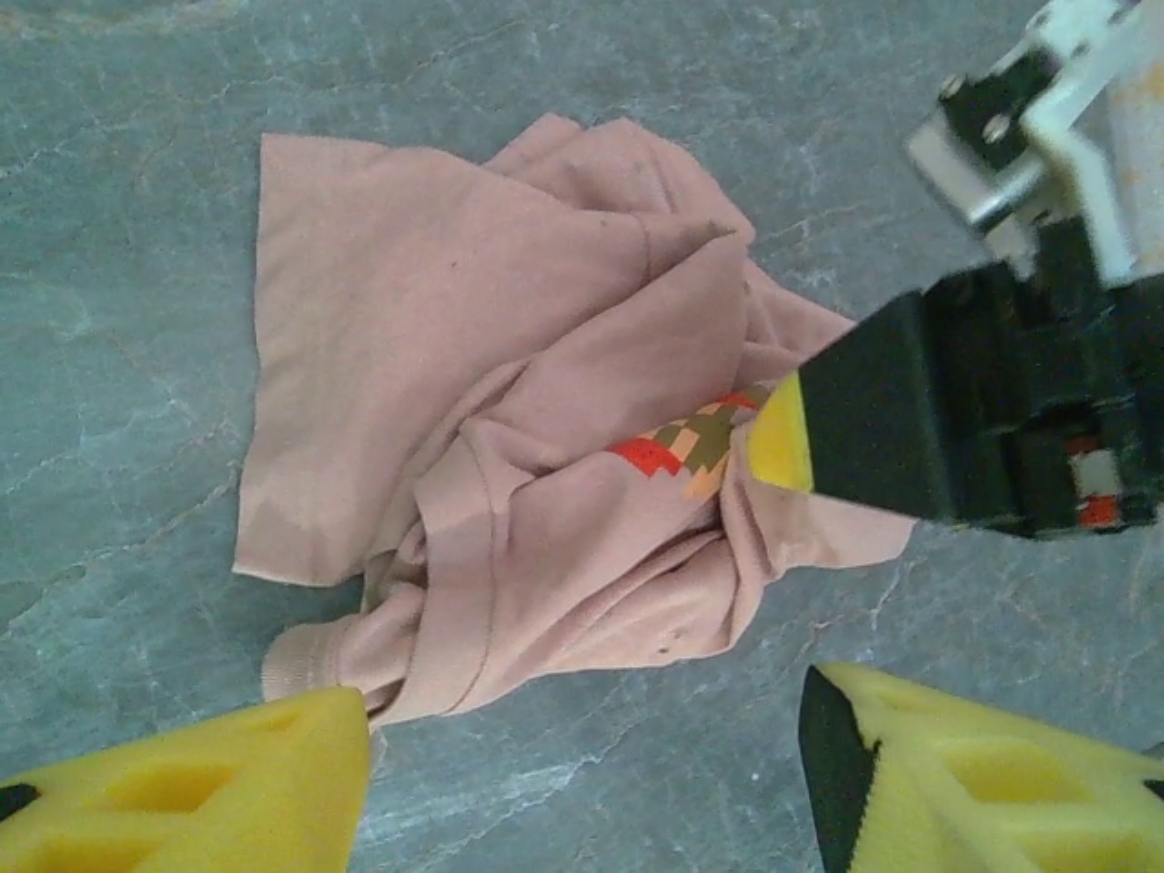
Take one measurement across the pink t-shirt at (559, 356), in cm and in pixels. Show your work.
Actual span ~ 23.2 cm
Endpoints: (544, 117), (580, 669)
Span in pixels = sqrt((580 - 544)**2 + (669 - 117)**2) = 553 px
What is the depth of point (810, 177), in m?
0.40
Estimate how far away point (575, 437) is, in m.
0.25
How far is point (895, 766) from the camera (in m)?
0.06
